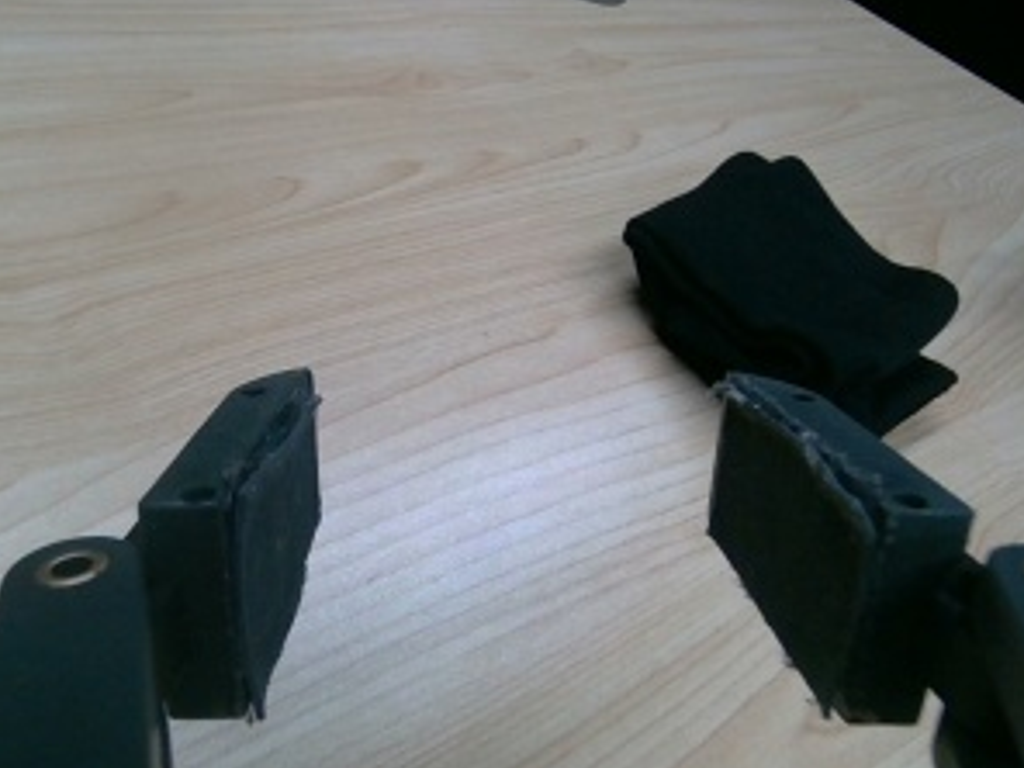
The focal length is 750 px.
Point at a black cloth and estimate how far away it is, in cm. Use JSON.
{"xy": [780, 302], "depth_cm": 22.3}
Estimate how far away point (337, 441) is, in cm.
19.1
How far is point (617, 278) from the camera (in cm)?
26.5
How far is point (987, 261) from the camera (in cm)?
33.6
